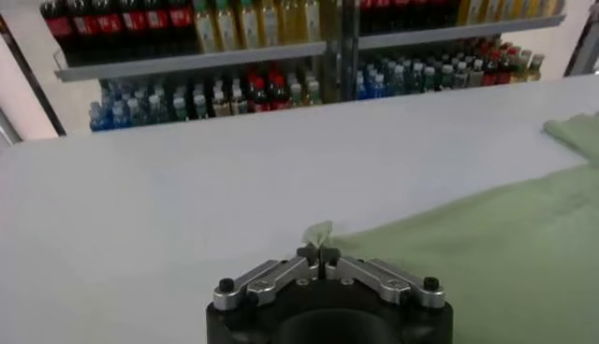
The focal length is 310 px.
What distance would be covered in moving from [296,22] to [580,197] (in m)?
0.98

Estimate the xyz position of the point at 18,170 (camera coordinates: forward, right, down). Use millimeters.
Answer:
(363, -334, -8)

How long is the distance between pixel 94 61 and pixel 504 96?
3.699ft

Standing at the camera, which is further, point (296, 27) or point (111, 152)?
point (296, 27)

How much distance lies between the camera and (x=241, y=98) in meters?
1.14

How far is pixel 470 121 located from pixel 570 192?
0.15m

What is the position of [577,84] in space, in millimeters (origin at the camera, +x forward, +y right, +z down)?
(482, 438, -146)

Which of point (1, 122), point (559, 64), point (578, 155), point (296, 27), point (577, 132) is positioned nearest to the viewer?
point (578, 155)

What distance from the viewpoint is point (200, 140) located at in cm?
39.7

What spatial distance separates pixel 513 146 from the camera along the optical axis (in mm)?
351

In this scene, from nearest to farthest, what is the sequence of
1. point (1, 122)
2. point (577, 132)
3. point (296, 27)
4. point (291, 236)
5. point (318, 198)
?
point (291, 236)
point (318, 198)
point (577, 132)
point (296, 27)
point (1, 122)

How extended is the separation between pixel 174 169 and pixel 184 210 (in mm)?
76

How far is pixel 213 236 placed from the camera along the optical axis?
0.868 feet

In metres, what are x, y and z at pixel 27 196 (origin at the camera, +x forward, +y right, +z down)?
(0.321, -0.286, 0.021)

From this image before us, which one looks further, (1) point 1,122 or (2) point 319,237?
(1) point 1,122

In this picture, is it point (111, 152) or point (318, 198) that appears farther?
point (111, 152)

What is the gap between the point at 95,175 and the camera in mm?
347

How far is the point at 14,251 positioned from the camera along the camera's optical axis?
10.26 inches

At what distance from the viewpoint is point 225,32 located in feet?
3.31

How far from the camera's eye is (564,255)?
226 millimetres

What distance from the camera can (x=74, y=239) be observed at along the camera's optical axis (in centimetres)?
26.9

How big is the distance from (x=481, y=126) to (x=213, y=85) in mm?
1047

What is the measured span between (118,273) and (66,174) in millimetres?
188
